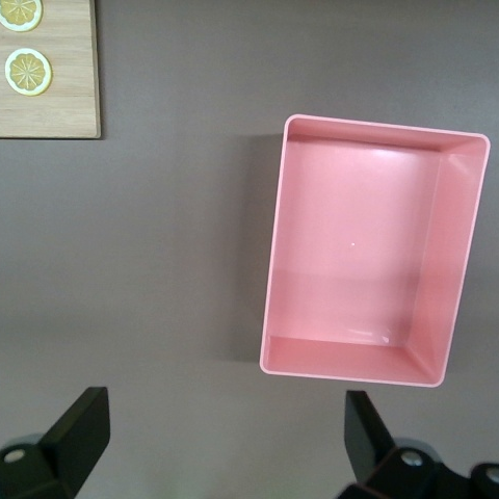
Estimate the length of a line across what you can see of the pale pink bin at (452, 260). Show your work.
True size: about 25.3 cm
Edges: (272, 243), (466, 263)
Size in the image = sqrt((466 - 272)^2 + (263 - 243)^2) = 195 px
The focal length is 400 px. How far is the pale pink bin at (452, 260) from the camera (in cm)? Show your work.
Depth = focal length * true size / size in the image = 400 * 25.3 / 195 = 51.9 cm
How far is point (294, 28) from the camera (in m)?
0.532
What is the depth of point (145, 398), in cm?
63.1
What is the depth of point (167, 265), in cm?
59.2
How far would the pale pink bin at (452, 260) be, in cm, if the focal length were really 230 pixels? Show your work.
Depth = focal length * true size / size in the image = 230 * 25.3 / 195 = 29.8 cm
